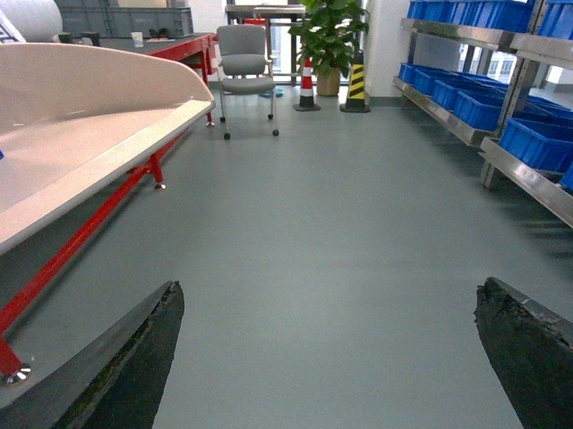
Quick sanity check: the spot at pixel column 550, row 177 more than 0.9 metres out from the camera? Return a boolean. True
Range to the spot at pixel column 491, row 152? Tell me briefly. Around 2.11 metres.
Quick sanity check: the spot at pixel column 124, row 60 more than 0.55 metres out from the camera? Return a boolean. False
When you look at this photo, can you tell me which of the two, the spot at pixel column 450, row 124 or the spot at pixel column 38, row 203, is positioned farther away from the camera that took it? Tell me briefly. The spot at pixel column 450, row 124.
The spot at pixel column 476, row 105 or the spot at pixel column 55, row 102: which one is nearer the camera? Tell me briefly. That would be the spot at pixel column 55, row 102.
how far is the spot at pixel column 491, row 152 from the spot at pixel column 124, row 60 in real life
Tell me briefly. Looks like 2.26 metres.
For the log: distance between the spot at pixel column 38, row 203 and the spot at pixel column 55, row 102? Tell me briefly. About 0.14 metres, straight-line.
